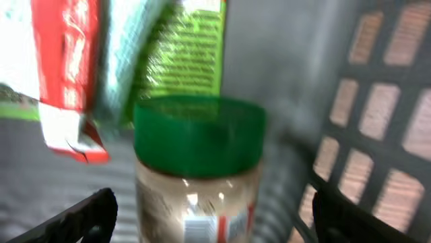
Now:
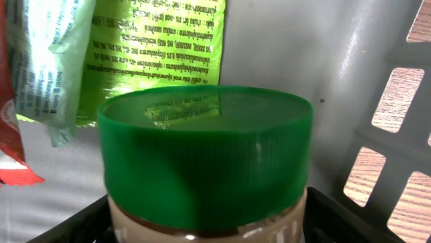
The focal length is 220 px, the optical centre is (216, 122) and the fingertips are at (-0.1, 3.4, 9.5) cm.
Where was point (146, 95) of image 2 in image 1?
[167, 100]
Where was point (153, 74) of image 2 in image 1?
[173, 88]
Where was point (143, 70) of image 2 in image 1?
[166, 86]
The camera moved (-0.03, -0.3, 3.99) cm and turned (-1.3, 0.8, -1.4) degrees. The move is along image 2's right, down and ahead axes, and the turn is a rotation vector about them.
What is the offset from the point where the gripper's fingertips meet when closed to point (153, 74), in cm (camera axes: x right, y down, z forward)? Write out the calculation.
Match in image 1: (173, 88)
Lens distortion: small
With the camera's turn undone = (173, 88) rotated by (1.3, -0.8, 1.4) degrees = (171, 82)
Parallax in x = 171 - 153 = 18 px
Pixels from centre = 171 - 216 = -45 px
Depth = (focal length × move right - pixels from centre × move ahead) / parallax = (220 × (-0.03) - (-45) × 3.99) / 18 = (-6.6 - (-179.55)) / 18 = 172.95 / 18 = 9.6 cm
Right of the camera = (x - centre x) × depth / focal length = (153 - 216) × 9.6 / 220 = -2.7 cm
Down from the camera = (y - centre y) × depth / focal length = (74 - 122) × 9.6 / 220 = -2.1 cm
Offset = (right, down, depth) - fingertips = (-2.7, -2.1, 9.6) - (-0.1, 3.4, 9.5) = (-2.6, -5.5, 0.1) cm
Between the fingers? no
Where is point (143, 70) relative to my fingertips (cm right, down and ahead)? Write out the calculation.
Match in image 1: (166, 86)
Lens distortion: small, but there's too little parallax to triangulate reliably
Depth ≈ 9.4 cm
Right of the camera = (x - centre x) × depth / focal length = (143 - 216) × 9.4 / 220 = -3.1 cm
Down from the camera = (y - centre y) × depth / focal length = (70 - 122) × 9.4 / 220 = -2.2 cm
Offset = (right, down, depth) - fingertips = (-3.1, -2.2, 9.4) - (-0.1, 3.4, 9.5) = (-3.0, -5.6, -0.1) cm
Between the fingers? no
